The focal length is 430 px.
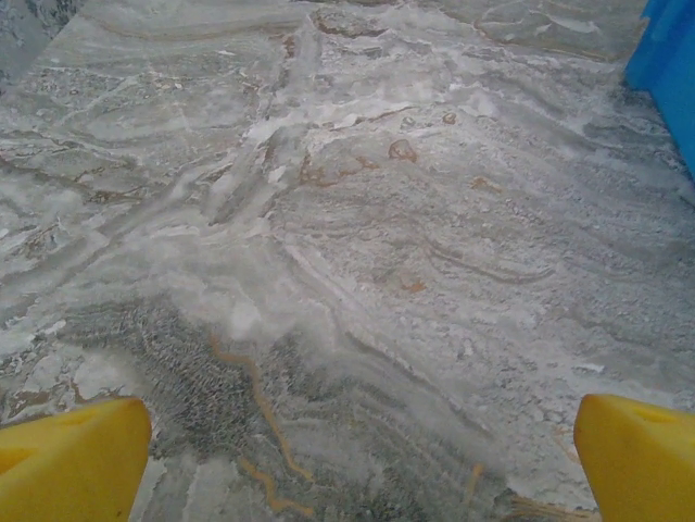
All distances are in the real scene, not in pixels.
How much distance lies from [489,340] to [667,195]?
11.0cm

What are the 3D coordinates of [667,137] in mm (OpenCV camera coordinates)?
(152, -60, 203)

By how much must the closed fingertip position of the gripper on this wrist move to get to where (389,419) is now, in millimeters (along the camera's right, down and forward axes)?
(11, 16, 46)

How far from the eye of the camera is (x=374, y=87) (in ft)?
0.770

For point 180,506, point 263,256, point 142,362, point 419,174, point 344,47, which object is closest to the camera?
point 180,506

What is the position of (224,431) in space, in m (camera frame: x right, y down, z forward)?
(-0.042, 0.056, 0.139)

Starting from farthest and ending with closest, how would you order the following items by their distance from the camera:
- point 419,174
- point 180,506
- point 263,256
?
point 419,174 → point 263,256 → point 180,506

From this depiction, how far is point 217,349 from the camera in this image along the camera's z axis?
0.155m

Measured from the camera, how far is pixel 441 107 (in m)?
0.223

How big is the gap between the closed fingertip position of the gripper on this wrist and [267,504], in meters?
0.057

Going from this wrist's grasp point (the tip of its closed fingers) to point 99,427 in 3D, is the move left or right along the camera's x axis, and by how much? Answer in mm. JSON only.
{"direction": "left", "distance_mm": 48}

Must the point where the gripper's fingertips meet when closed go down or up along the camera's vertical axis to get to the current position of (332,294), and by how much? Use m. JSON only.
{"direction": "up", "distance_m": 0.022}

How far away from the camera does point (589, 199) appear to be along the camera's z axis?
18.5 centimetres

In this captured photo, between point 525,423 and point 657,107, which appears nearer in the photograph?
point 525,423

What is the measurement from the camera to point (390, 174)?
0.198m

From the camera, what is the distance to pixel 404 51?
0.253m

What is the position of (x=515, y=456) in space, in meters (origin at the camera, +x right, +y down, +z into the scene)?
(0.050, 0.060, 0.131)

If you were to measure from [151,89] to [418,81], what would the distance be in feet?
0.504

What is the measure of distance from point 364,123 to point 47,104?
0.183 m

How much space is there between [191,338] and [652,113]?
0.791 ft

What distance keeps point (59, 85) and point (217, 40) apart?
0.320 feet

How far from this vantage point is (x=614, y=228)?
0.575 ft

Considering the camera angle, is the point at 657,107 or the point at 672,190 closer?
the point at 672,190

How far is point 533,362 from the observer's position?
0.147 metres

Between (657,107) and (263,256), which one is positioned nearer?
(263,256)

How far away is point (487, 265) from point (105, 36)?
0.940 feet

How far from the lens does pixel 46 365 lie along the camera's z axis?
0.154m
